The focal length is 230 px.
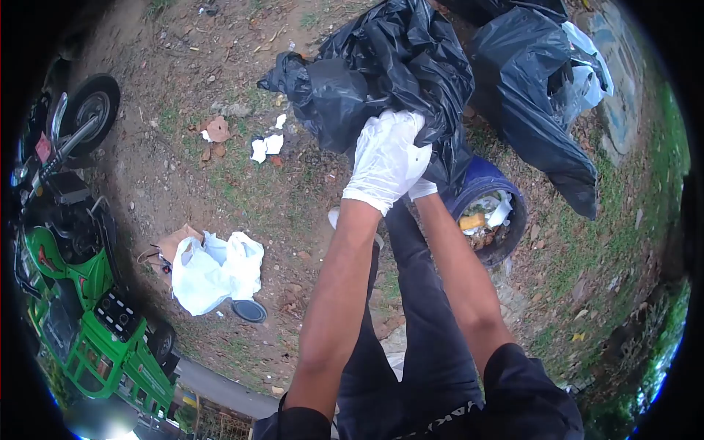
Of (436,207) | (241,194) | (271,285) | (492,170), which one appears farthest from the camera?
(271,285)

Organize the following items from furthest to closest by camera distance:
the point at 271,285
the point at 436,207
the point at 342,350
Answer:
1. the point at 271,285
2. the point at 436,207
3. the point at 342,350

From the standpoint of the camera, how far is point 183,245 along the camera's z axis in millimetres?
764

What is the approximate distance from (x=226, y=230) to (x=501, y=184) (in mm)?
1261

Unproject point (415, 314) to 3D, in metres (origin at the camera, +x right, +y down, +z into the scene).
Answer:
(0.150, 0.220, 0.520)

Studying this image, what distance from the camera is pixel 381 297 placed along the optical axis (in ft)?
4.37

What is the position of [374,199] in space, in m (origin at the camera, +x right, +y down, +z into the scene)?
(0.021, -0.030, 0.248)

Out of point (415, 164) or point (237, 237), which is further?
point (237, 237)

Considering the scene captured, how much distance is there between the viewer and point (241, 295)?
4.000ft

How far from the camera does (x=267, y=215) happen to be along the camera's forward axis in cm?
105.0

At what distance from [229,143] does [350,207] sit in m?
0.89

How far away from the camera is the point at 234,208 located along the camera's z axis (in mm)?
1020

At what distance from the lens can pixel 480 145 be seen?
88.3 cm

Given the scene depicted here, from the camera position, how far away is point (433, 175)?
0.29m

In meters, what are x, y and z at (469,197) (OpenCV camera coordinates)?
(0.279, -0.072, 0.500)

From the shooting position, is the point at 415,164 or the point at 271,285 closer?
the point at 415,164

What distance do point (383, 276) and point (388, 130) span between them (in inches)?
43.05

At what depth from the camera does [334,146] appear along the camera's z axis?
0.33 m

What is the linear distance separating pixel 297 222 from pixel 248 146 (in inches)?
16.97

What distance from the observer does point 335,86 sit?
0.767 ft

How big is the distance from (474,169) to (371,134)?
1.346 feet

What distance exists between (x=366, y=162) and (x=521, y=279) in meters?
1.61

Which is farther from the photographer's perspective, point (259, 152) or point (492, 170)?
point (259, 152)
